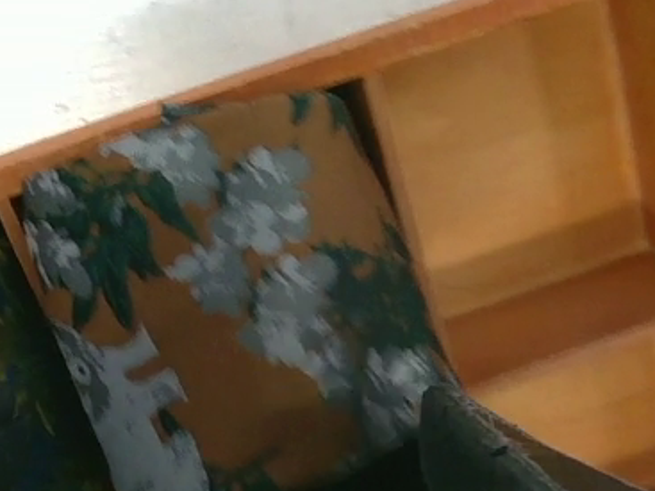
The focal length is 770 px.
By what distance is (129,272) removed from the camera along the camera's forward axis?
5.37 inches

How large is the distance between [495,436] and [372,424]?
35 millimetres

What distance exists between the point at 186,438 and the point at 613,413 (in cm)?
17.1

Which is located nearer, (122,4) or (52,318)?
(52,318)

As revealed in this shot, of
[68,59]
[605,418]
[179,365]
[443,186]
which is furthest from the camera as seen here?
[605,418]

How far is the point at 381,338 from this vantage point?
0.142 meters

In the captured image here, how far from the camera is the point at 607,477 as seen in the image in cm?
9.8

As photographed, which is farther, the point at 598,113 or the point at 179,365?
the point at 598,113

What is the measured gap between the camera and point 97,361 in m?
0.143

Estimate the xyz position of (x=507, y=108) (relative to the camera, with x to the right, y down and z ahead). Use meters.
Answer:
(0.050, -0.038, 0.229)

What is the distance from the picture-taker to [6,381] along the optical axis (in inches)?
5.89

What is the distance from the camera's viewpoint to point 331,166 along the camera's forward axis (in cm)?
14.4

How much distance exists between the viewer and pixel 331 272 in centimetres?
13.9

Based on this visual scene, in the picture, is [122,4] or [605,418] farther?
[605,418]

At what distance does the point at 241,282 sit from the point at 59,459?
0.061 m

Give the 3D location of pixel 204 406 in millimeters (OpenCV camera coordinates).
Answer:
(-23, 29, 138)

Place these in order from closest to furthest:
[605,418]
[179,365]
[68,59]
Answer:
[179,365] < [68,59] < [605,418]

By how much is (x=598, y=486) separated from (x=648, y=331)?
0.396 feet

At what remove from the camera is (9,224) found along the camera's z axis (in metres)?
0.161

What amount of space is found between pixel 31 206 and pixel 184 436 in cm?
5.3

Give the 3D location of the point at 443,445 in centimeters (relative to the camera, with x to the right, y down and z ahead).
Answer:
(2.0, 3.4, 13.3)

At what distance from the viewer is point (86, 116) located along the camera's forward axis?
0.207m
